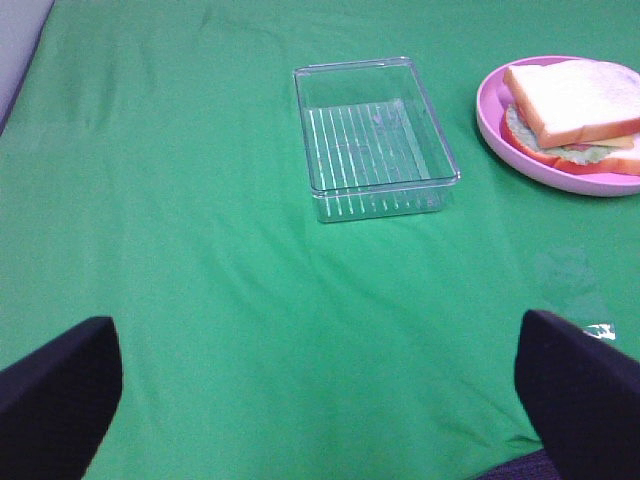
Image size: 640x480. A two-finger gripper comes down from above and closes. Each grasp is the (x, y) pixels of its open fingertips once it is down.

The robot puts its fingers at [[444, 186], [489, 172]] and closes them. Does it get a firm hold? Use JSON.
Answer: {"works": false, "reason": "off_balance"}

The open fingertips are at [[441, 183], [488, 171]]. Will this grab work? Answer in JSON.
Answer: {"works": false, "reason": "off_balance"}

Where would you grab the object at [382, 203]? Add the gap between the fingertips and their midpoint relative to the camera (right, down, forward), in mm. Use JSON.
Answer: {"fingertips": [[398, 132], [448, 124]], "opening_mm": 54, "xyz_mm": [110, -94, 518]}

